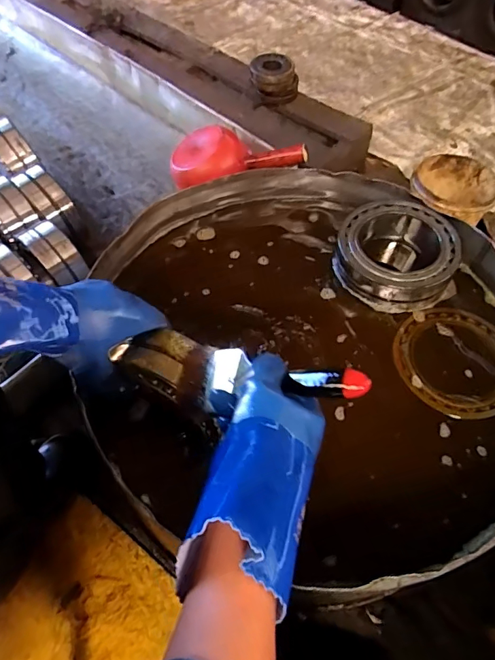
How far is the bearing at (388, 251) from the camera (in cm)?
62.4
